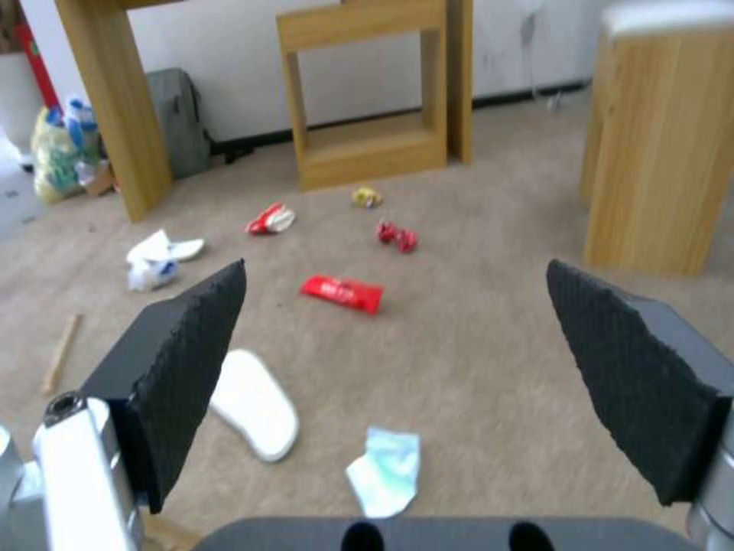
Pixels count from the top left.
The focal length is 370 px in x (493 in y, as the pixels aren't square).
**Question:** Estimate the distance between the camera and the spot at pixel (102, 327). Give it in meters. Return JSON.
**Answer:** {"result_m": 0.98}

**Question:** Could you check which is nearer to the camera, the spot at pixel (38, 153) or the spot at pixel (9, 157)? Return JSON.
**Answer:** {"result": "spot at pixel (38, 153)"}

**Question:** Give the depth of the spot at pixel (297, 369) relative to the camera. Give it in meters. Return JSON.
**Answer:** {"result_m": 0.78}

